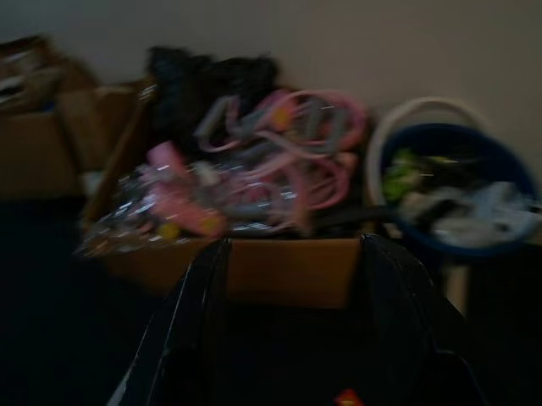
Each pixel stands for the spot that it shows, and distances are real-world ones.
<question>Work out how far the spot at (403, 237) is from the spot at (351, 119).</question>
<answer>23.7 cm</answer>
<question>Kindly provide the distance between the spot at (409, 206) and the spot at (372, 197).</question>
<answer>9.5 cm</answer>
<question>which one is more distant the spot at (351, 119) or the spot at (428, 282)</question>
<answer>the spot at (351, 119)</answer>
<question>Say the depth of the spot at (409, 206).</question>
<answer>65.5 cm</answer>
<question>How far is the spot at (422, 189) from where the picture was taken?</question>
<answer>68.0 cm</answer>
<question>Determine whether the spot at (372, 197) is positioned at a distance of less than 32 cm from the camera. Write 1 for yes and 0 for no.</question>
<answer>0</answer>
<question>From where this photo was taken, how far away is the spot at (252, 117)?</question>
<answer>64.9 cm</answer>
